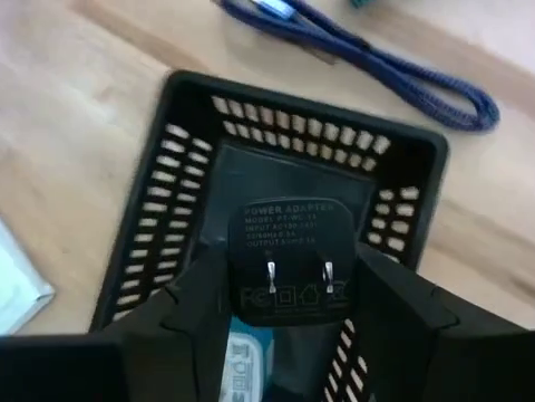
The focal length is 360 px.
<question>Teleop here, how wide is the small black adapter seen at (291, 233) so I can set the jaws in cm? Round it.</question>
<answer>3</answer>
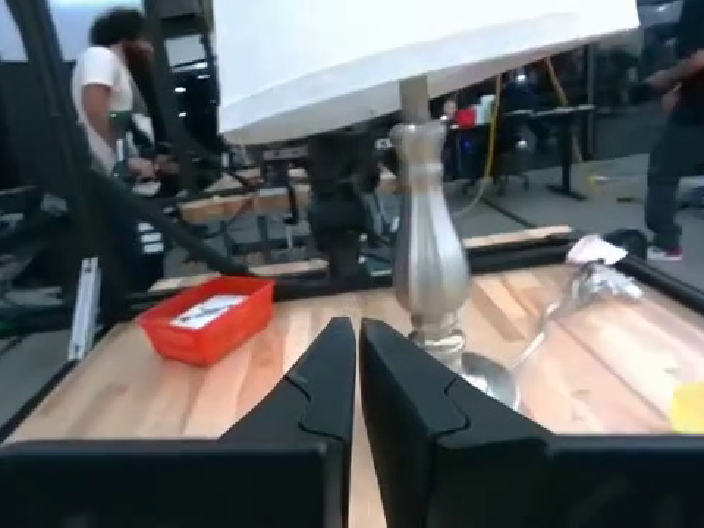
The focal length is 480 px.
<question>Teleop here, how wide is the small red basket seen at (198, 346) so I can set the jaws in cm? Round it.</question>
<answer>16</answer>
